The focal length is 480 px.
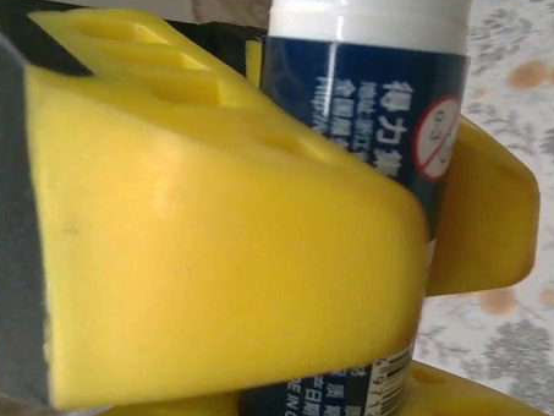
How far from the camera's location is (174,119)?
4.4 cm

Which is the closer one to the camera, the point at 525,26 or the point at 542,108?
the point at 542,108

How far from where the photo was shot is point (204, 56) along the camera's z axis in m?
0.063

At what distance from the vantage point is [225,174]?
0.041m

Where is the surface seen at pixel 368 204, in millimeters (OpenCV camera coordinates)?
(8, 0, 40)

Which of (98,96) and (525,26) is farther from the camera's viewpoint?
(525,26)

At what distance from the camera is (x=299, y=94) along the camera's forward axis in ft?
0.169

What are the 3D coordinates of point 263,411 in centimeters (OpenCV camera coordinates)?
(-0.2, 2.7, 6.3)

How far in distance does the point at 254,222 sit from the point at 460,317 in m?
0.432

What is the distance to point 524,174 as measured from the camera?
6.0 cm

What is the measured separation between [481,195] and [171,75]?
0.042 m

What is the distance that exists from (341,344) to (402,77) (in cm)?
2.7

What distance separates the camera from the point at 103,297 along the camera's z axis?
46mm

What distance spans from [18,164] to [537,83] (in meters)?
0.551

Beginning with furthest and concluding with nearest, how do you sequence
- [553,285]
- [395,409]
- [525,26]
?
[525,26]
[553,285]
[395,409]

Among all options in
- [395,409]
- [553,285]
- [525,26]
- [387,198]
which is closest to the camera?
[387,198]

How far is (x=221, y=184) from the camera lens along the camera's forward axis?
41 mm

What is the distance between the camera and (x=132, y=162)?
0.139ft

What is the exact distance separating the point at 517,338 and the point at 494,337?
0.019 metres

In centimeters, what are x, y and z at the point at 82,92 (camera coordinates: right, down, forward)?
(-1.8, -1.1, 4.5)

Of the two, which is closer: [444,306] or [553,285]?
[553,285]

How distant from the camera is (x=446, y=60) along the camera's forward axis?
0.049 metres
